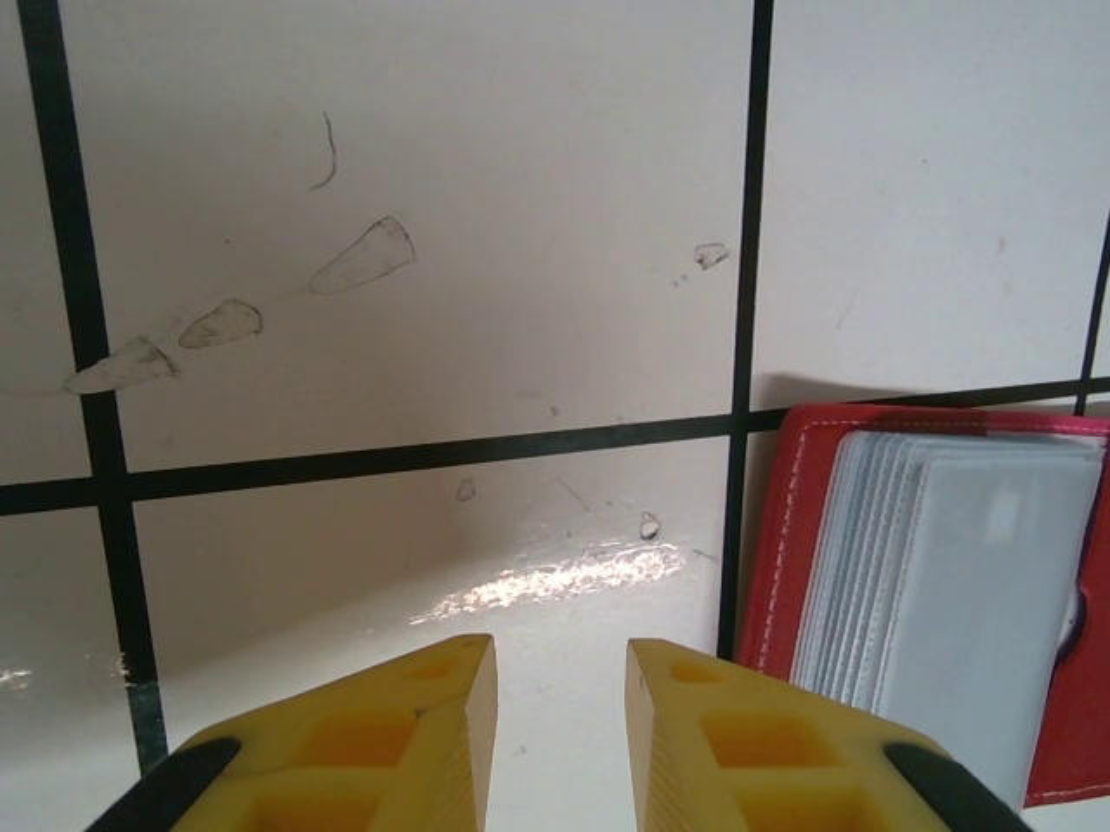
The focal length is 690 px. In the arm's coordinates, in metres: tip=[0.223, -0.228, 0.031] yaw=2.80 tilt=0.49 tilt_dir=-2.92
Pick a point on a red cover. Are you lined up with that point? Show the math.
Red cover: at (1072, 746)
Going straight down, the gripper lands at: (503, 597)
Error right in the image ≈ 0.152 m
Error up in the image ≈ -0.068 m
Image right, in the arm's axes = (cos(yaw), sin(yaw)) = (cos(2.80), sin(2.80)) = (-0.942, 0.335)
Image up, in the arm's axes = (-sin(yaw), cos(yaw)) = (-0.335, -0.942)
Move = error right × image right + error up × image up = 0.152 × (-0.942, 0.335) + (-0.068) × (-0.335, -0.942) = (-0.120, 0.115) m
Target = tip + move = (0.223, -0.228) + (-0.120, 0.115) = (0.103, -0.113) m
Distance to move = √((-0.120)² + 0.115²) = 0.166 m
Lined up (within 0.02 m)? 0.166 ≥ 0.02, so no
